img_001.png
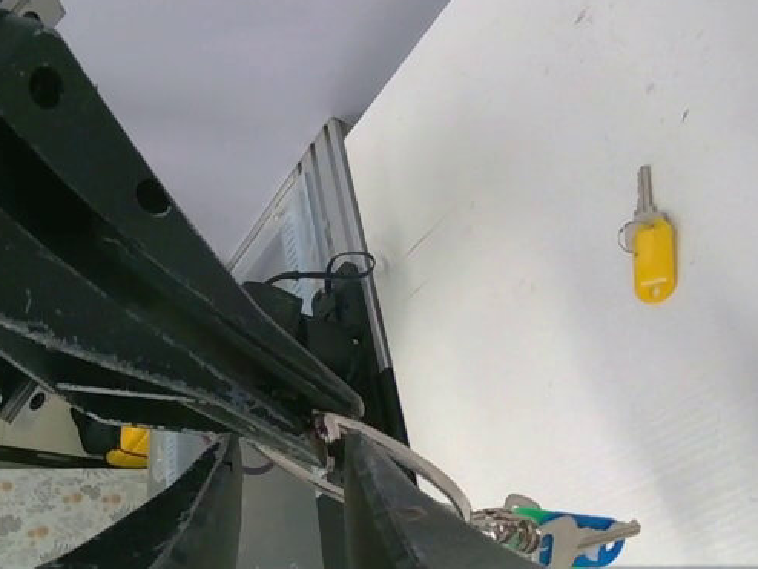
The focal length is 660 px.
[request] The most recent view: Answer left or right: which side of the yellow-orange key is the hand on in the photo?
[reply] Left
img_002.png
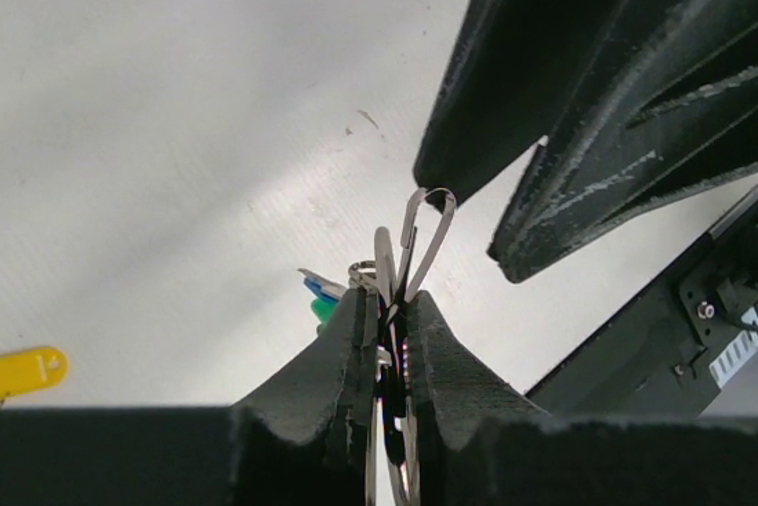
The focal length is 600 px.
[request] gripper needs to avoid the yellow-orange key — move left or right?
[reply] Right
